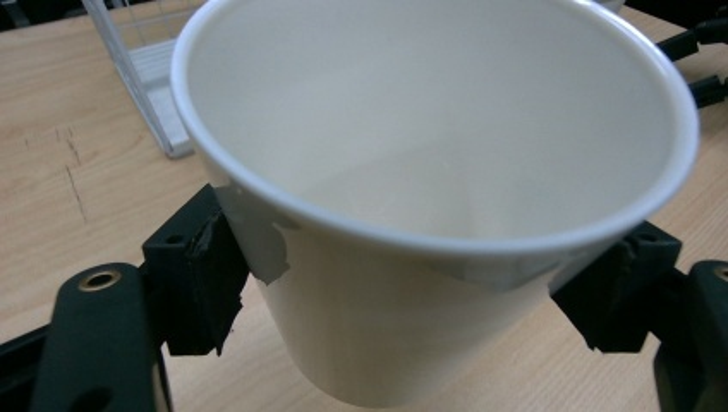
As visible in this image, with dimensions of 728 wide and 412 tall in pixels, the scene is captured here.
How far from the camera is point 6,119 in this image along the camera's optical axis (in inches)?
11.63

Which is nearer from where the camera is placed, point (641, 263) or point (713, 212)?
point (641, 263)

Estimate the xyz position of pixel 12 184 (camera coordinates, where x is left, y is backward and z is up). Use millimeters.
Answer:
(241, -254, 15)

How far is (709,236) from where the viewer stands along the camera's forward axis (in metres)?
0.26

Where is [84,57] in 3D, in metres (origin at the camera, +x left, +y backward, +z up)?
(0.270, -0.358, 0.144)

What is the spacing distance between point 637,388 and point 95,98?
436mm

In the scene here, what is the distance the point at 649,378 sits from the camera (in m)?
0.20

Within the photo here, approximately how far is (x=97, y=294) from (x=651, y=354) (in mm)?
256

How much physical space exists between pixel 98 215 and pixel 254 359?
0.483 feet

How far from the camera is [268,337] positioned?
0.20 meters

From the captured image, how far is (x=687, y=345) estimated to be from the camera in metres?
0.07

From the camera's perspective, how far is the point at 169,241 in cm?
7.3

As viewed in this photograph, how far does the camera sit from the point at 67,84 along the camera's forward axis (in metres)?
0.33

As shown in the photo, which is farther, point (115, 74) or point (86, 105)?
point (115, 74)

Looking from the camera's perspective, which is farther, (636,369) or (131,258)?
(131,258)

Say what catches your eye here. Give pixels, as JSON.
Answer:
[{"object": "cup wall", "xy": [404, 327]}]

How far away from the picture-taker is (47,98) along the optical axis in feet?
1.03

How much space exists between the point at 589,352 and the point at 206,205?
214 millimetres
